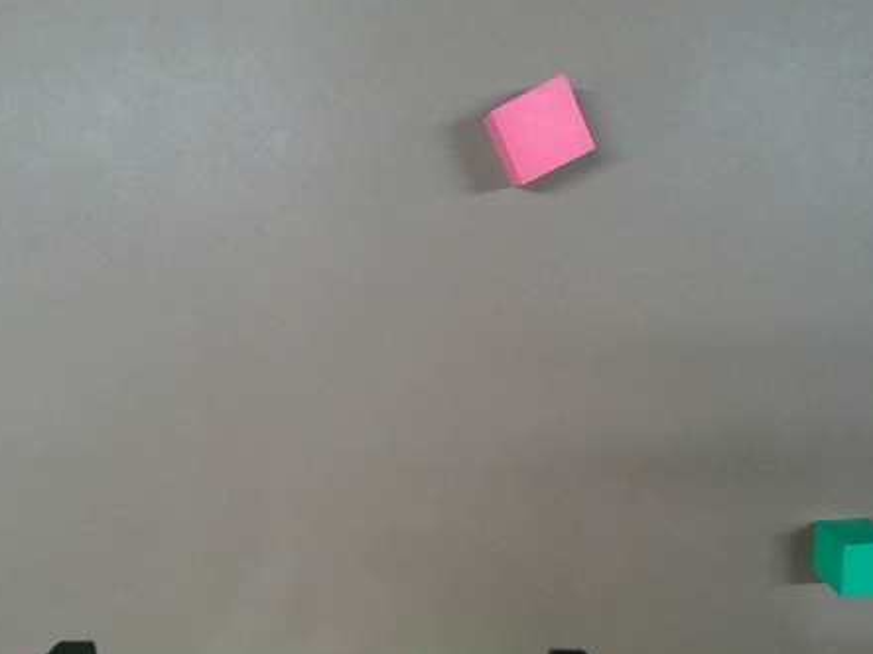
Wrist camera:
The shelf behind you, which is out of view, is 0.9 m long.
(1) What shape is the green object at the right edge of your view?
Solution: A cube
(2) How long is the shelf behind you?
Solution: 0.9 m
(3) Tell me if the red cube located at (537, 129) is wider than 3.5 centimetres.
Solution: yep
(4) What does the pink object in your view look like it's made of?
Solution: Possibly painted wood or foam
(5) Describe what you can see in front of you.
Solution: A pink block and a green block, the green one cut off by the right edge, sit on a plain grey-brown surface, with two small dark tips showing at the bottom edge.
